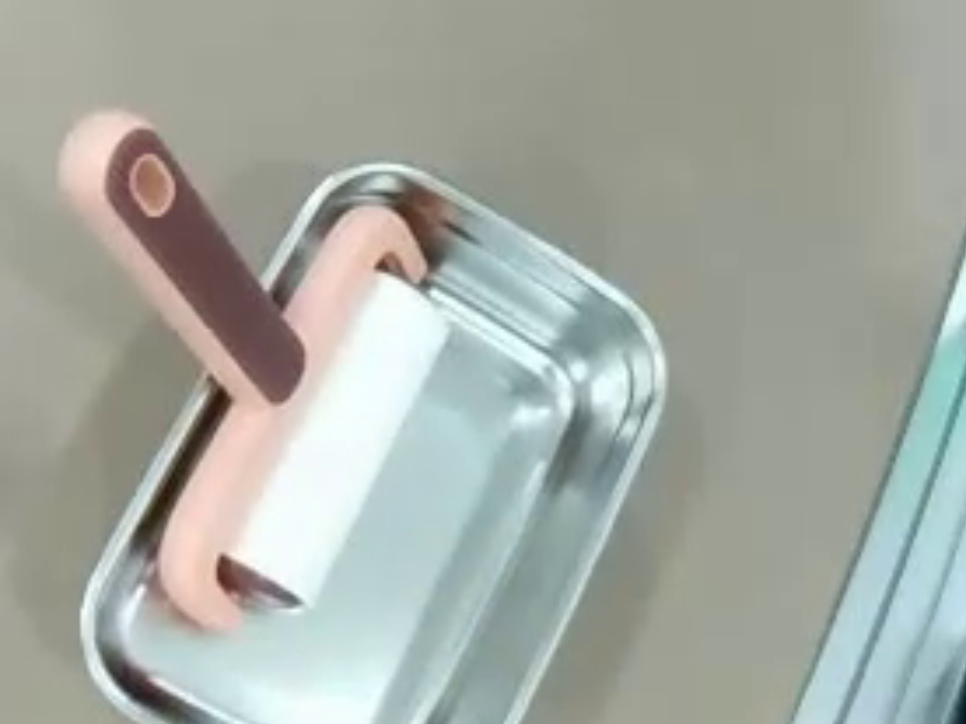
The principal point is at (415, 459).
**Question:** In the camera's frame, with x right, y down, z forward, what is the (x, y, z) position of the cleaning roller in mm?
**Answer:** (-27, -25, 366)

**Question:** Give me the signed offset of the pink handle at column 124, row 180 from the camera along each of the axes x right, y down, z forward, in mm.
**Answer:** (-62, -60, 263)

